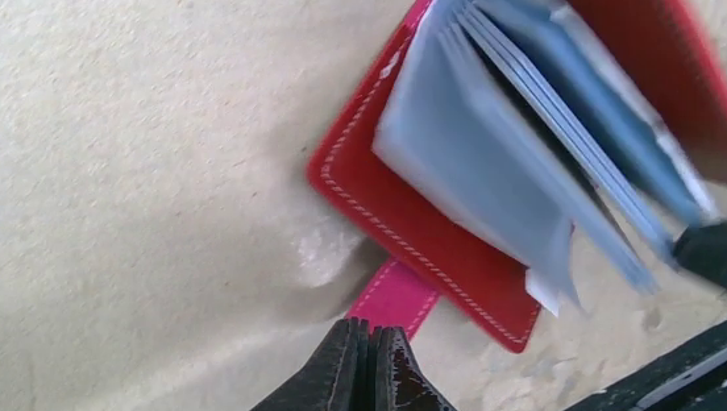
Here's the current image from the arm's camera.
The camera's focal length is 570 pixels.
What's the depth of the spot at (x=13, y=128) in this frame in inches? Answer: 5.6 inches.
what is distance of the spot at (x=686, y=289) to the camera
Use inches. Answer: 10.5 inches.
How distant is the spot at (x=456, y=365) from the spot at (x=16, y=45) in inches? Answer: 6.7 inches.
What depth does the camera see the spot at (x=113, y=138) at in inches? Answer: 5.9 inches.
From this vantage point, how far off is the spot at (x=487, y=152) in inches? Answer: 5.9 inches.
Depth of the spot at (x=16, y=45) from the viewer in inches? Answer: 5.5 inches.
